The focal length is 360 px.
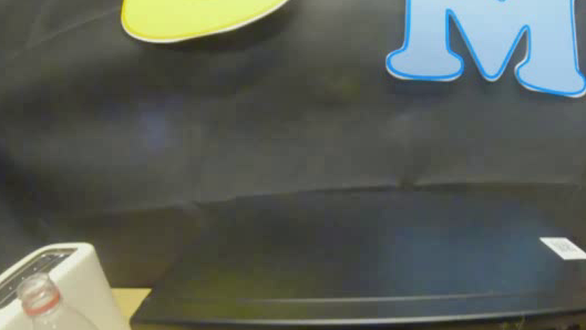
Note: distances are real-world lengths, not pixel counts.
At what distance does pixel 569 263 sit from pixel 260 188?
0.426m

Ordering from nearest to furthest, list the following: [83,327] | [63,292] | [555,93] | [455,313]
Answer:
[455,313]
[83,327]
[63,292]
[555,93]

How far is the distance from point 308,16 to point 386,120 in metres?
0.214

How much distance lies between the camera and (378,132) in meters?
0.507

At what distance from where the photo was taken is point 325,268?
0.705 feet

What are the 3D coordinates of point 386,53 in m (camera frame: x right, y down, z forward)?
(0.123, -0.191, 0.486)

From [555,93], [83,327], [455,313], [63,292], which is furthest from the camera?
[555,93]

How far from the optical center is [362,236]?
0.875 feet

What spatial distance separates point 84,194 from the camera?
560 mm

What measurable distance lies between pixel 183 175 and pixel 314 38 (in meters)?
0.299

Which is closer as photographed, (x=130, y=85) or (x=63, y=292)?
(x=63, y=292)

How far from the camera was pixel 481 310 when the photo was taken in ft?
0.484

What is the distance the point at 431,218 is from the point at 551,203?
355mm

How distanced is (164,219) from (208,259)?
1.131 feet

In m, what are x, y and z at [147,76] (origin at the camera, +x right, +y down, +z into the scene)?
(-0.231, -0.171, 0.519)

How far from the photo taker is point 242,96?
0.516 meters

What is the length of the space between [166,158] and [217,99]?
129 mm

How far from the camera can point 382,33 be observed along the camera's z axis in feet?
1.576

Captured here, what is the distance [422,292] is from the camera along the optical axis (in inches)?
6.80

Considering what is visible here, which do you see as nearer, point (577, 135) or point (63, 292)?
point (63, 292)

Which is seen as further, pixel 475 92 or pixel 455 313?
pixel 475 92

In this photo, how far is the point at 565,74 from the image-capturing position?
450 millimetres

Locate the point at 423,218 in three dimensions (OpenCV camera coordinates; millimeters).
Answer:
(115, 51, 295)
